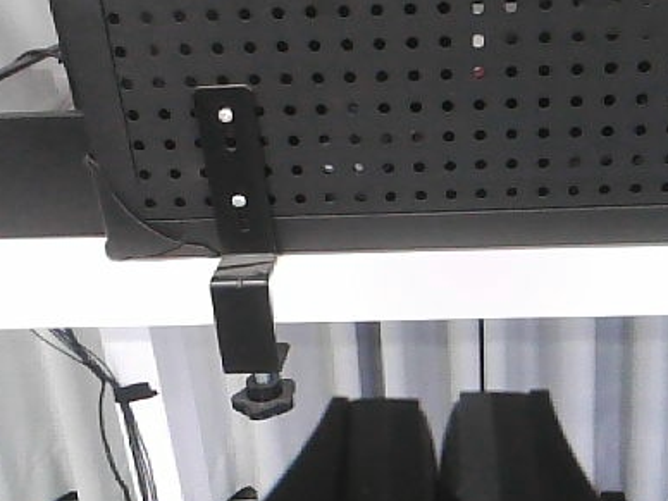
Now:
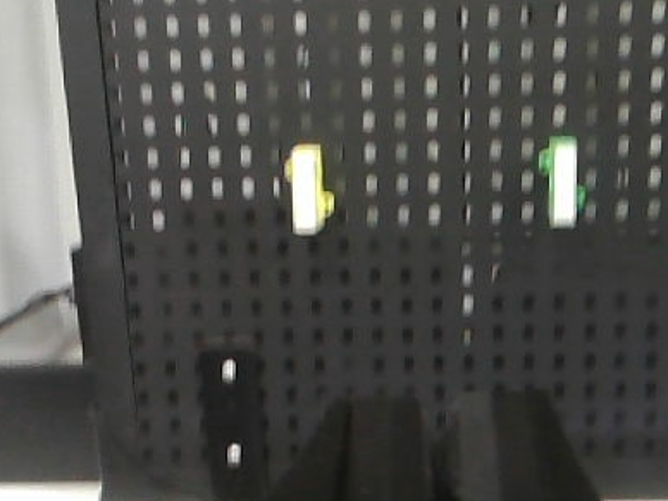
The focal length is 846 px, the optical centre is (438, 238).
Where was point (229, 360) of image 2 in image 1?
[225, 106]
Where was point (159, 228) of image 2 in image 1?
out of view
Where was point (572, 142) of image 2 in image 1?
out of view
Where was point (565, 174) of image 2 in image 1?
out of view
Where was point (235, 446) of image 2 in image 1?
[238, 197]
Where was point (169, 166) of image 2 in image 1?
out of view
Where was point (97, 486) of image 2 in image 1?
[101, 237]
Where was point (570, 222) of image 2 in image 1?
out of view
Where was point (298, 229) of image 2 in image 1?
out of view
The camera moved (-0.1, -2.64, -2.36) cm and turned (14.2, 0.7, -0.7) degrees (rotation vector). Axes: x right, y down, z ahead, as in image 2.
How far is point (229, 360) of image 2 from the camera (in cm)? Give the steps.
In image 1: (225, 106)
Lens distortion: small
Corrected for the turn = (225, 106) rotated by (-14.2, -0.7, 0.7) degrees = (216, 314)
Parallax in y = 314 − 360 = -46 px
Pixels from centre = 314 − 238 = 76 px
Depth = (focal length × move down − pixels from centre × move ahead) / parallax = (846 × (-2.64) − 76 × (-2.36)) / (-46) = (-2233.44 − (-179.36)) / (-46) = -2054.08 / (-46) = 44.7 cm
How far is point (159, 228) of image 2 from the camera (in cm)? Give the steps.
In image 1: out of view, so can't triangulate
Depth by eye ≈ 44.1 cm
